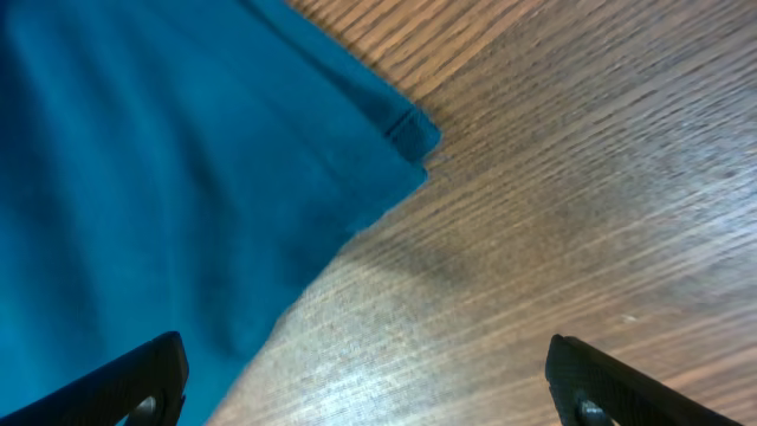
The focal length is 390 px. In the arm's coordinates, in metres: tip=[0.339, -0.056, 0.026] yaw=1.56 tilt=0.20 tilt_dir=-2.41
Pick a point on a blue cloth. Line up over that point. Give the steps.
Blue cloth: at (211, 147)
Going straight down, the gripper lands at: (389, 284)
Gap right in the picture: about -0.058 m
Gap up in the picture: about 0.045 m
Picture right, in the arm's axes = (cos(yaw), sin(yaw)) = (cos(1.56), sin(1.56)) = (0.011, 1.000)
Picture up, in the arm's axes = (-sin(yaw), cos(yaw)) = (-1.000, 0.011)
Move = gap right * picture right + gap up * picture up = -0.058 * (0.011, 1.000) + 0.045 * (-1.000, 0.011) = (-0.046, -0.058) m
New position = tip + move = (0.339, -0.056) + (-0.046, -0.058) = (0.293, -0.114) m
Length of the move = sqrt((-0.046)^2 + (-0.058)^2) = 0.074 m
Lined up before the move (within 0.02 m)? 0.074 >= 0.02, so no
